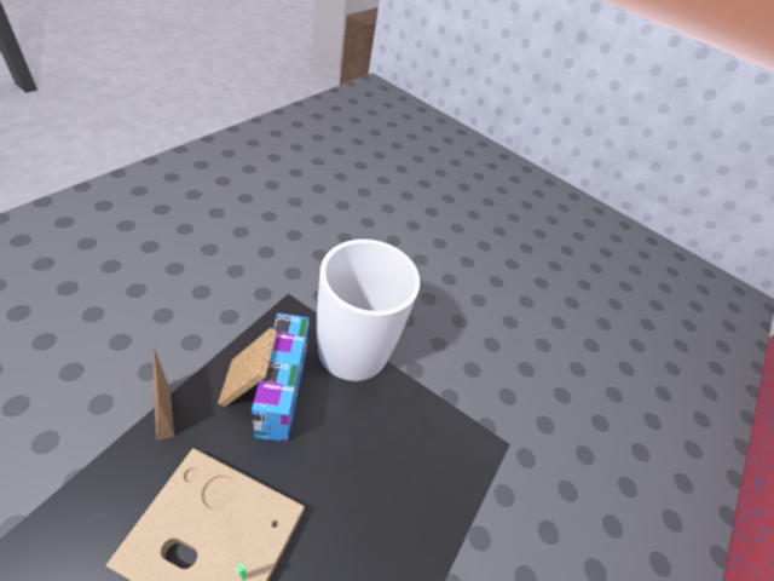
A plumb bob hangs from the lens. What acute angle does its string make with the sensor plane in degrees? 49 deg.
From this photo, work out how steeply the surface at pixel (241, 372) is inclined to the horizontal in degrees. 60 deg.
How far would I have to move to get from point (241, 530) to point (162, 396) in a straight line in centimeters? 15.7 cm.
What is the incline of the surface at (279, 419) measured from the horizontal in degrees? 89 deg.
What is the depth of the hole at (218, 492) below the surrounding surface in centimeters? 0.4 cm.
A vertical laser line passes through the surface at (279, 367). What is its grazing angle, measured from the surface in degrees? 90 deg.
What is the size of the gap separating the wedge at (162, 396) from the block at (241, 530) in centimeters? 3.5 cm.
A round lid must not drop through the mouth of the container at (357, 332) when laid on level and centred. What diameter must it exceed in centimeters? 10.2 cm.
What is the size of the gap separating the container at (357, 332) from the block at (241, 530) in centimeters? 15.8 cm.
